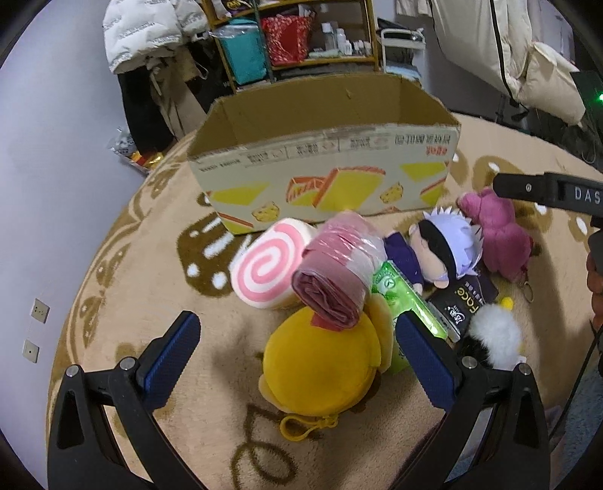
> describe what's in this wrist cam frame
A gripper hovers over a tan patterned blanket with a pile of plush toys and small packaged items in front of an open cardboard box, with shelves and hanging clothes in the background.
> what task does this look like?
Probably packing toys into a box.
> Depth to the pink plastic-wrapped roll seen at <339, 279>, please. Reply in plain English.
The z-distance from the camera to the pink plastic-wrapped roll seen at <339, 279> is 124mm.
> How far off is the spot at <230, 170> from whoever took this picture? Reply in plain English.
The range from the camera to the spot at <230, 170> is 178mm.
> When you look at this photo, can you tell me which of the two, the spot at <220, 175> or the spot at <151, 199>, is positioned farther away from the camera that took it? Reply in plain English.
Of the spot at <220, 175> and the spot at <151, 199>, the one sitting further away is the spot at <151, 199>.
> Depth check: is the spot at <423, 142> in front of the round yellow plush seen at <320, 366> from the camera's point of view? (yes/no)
No
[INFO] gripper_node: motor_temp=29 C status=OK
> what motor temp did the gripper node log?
The gripper node logged a motor temp of 29 C.
